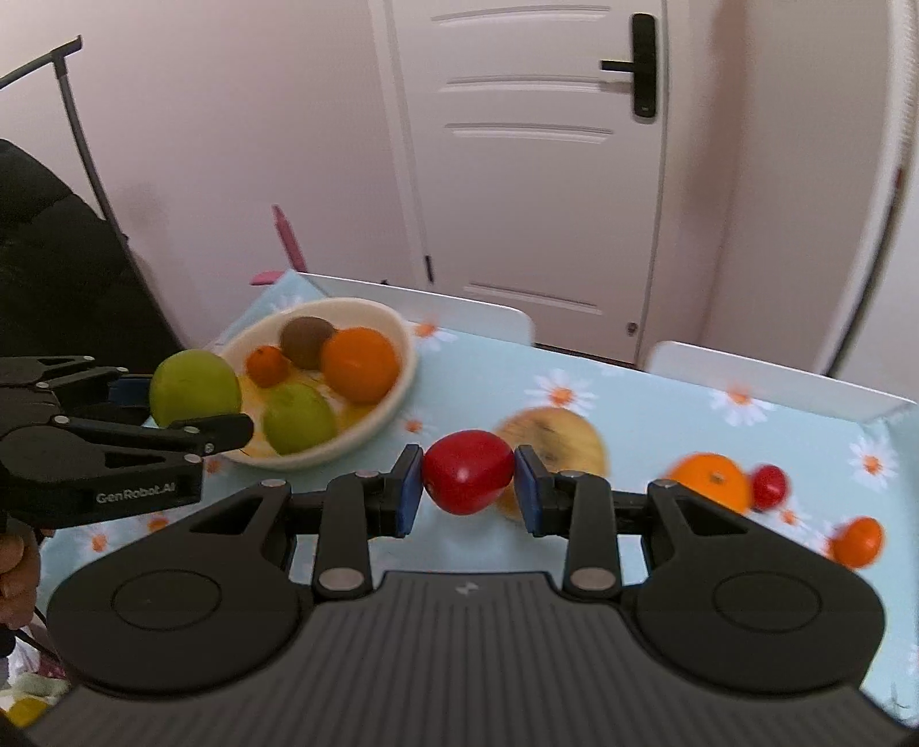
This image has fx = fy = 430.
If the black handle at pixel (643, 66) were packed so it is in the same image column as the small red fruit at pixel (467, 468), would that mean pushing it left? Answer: yes
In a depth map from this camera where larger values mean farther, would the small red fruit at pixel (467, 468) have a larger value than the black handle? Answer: no
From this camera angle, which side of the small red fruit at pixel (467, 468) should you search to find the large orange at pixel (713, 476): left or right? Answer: right
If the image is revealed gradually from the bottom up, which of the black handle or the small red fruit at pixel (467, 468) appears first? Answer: the small red fruit
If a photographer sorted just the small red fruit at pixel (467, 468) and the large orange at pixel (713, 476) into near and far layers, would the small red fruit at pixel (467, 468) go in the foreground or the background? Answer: the foreground
